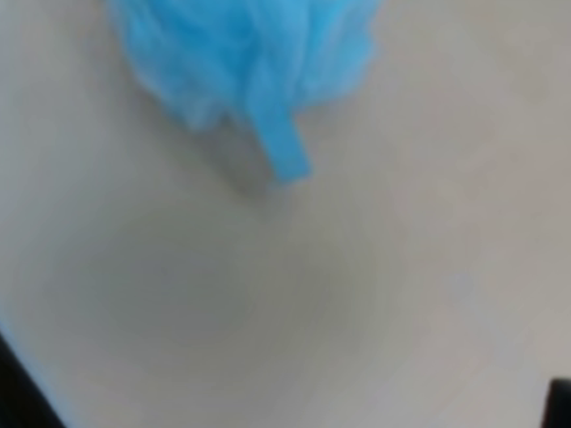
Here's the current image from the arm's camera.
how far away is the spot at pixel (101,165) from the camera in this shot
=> Roughly 39.0 cm
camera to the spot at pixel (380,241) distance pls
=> Roughly 38.1 cm
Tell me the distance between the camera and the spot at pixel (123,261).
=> Roughly 37.0 cm
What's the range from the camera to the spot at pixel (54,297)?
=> Roughly 36.1 cm
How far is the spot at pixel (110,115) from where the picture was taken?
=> Roughly 40.2 cm
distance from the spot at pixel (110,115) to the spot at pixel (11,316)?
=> Roughly 11.1 cm
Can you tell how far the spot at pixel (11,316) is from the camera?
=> Roughly 35.7 cm
